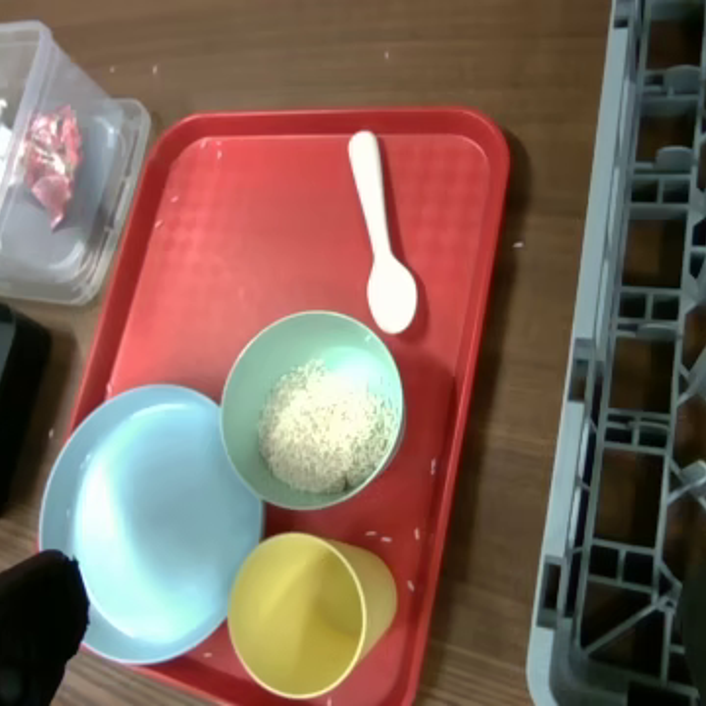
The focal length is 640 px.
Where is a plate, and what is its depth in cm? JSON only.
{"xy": [151, 510], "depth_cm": 44.8}
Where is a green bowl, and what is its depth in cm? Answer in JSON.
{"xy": [308, 336], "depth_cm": 40.6}
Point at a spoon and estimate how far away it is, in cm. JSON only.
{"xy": [391, 283], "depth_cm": 42.0}
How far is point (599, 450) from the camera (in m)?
0.337
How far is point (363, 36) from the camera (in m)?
0.495
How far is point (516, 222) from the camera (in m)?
0.413
